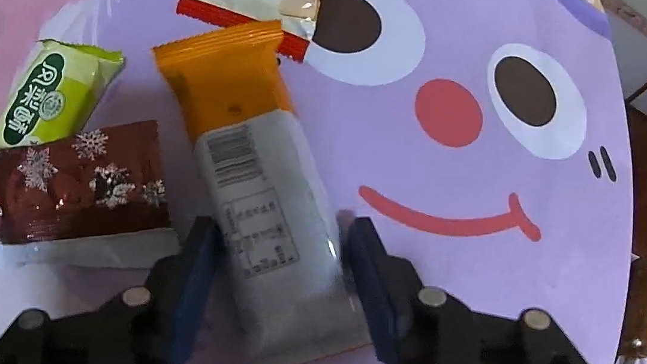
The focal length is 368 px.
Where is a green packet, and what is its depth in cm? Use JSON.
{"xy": [53, 96], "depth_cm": 13.2}
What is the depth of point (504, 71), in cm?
15.8
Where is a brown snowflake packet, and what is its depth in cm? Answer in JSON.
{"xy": [77, 186], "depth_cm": 11.0}
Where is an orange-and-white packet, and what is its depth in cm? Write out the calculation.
Pixel: (245, 138)
Edges: (213, 209), (320, 178)
Apparent size = √((320 - 213)² + (209 - 178)²) = 111 px
Actual size ≈ 3.5 cm
Depth = focal length · actual size / apparent size = 368 · 3.5 / 111 = 11.6 cm
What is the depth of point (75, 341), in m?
0.062
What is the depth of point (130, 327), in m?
0.066
